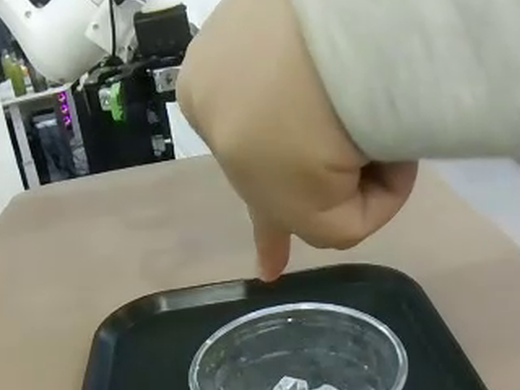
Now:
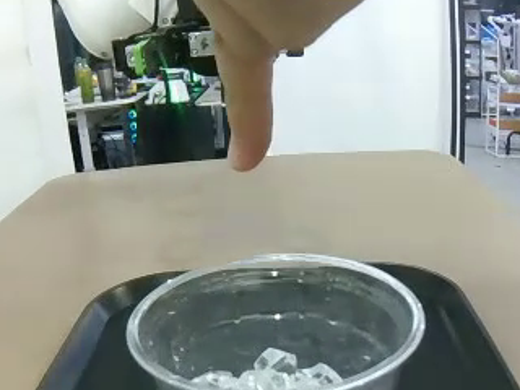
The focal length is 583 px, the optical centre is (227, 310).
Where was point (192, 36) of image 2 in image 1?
[157, 73]
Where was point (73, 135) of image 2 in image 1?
[11, 130]
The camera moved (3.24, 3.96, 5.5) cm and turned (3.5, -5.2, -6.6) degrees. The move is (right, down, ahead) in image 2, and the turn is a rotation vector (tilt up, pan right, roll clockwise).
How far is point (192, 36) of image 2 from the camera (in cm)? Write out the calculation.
Same point in image 1: (157, 73)
Lens distortion: too large to triangulate
Estimated depth ≈ 42.9 cm
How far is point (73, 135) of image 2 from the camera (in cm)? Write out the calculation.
Same point in image 1: (11, 130)
Lens distortion: too large to triangulate
Estimated depth ≈ 253.9 cm
